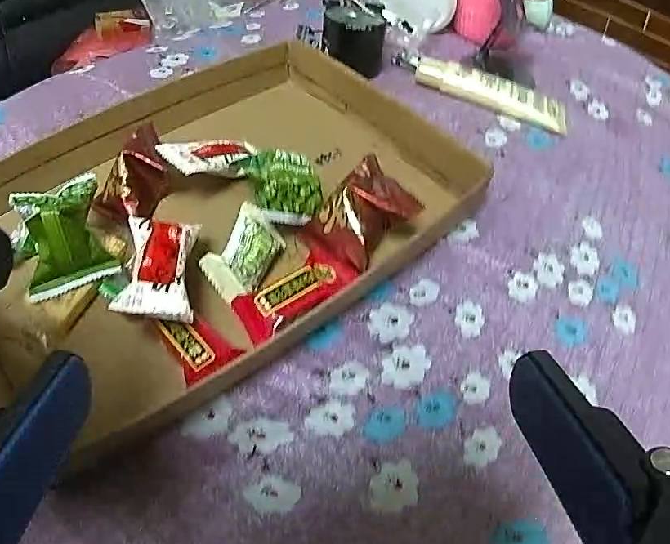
Would you say the point at (191, 540) or the point at (228, 207) is farther from the camera?

the point at (228, 207)

Is the cardboard tray located at (386, 114) farther from the camera than the point at (216, 364)? Yes or no?

yes

Along the viewing direction, how far away is the point at (655, 152), in millimetres?

approx. 386 mm

